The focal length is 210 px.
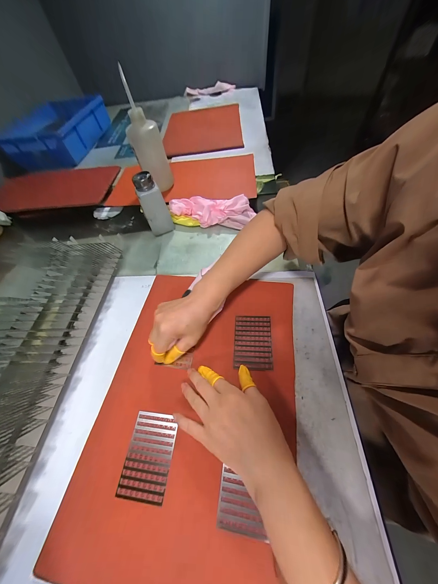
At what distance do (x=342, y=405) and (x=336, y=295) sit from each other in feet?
2.025

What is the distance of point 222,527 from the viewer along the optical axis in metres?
0.210

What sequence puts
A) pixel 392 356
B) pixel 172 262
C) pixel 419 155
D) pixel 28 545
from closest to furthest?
pixel 419 155, pixel 392 356, pixel 28 545, pixel 172 262

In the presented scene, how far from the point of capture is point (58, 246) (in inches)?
17.84

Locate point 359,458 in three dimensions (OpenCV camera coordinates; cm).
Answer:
(16.1, 19.1, 23.5)

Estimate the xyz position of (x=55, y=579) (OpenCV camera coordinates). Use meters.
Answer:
(-0.164, 0.289, 0.206)

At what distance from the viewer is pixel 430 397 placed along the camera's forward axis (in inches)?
6.13

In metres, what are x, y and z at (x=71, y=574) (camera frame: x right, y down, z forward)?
(-0.149, 0.284, 0.207)

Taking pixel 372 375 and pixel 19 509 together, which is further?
pixel 19 509

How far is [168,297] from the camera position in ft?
1.270

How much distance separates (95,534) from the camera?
0.218 m

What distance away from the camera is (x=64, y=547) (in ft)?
0.712

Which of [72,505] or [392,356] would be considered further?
[72,505]

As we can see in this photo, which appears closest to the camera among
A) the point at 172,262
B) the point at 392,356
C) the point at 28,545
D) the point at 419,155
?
the point at 419,155

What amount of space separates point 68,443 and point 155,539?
159 millimetres

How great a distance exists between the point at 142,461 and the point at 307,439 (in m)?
0.201

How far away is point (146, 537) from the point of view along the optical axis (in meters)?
0.210

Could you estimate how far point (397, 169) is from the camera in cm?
16.7

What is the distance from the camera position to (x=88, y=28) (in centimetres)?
81.5

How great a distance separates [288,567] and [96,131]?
47.61 inches

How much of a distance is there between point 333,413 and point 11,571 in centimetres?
39.0

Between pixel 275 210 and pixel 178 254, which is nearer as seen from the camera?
pixel 275 210

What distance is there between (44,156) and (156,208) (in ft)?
1.986
